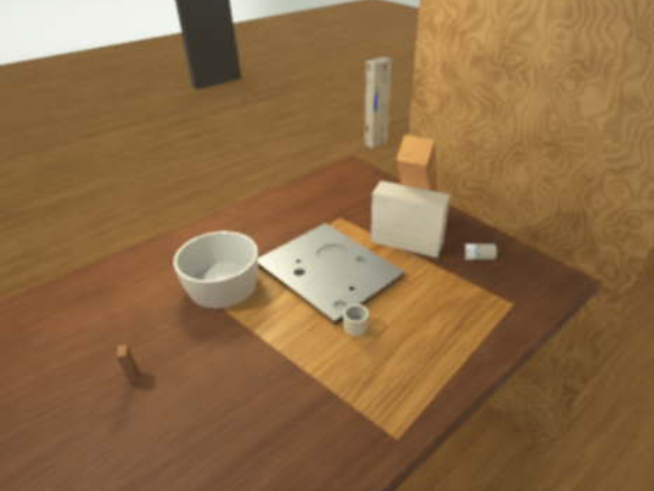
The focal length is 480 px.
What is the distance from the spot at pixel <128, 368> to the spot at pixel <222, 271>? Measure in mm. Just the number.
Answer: 222
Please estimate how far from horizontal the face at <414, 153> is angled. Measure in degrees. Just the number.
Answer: 32
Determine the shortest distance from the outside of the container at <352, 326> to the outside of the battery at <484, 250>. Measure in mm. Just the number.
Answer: 217
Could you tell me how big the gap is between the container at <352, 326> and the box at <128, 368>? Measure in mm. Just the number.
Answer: 273
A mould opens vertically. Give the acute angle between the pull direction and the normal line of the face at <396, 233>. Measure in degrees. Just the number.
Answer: 90
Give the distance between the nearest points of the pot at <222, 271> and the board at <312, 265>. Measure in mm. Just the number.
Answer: 11
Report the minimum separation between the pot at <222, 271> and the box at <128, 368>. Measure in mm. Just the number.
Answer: 121
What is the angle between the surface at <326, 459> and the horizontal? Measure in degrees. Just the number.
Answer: 0
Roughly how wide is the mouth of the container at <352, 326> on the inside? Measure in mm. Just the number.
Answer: 29
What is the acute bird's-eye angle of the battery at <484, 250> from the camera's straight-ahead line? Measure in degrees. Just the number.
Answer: 87
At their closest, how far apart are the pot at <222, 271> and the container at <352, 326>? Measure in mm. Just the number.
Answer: 149
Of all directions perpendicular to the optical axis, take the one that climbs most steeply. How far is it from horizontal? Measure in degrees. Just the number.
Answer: 53
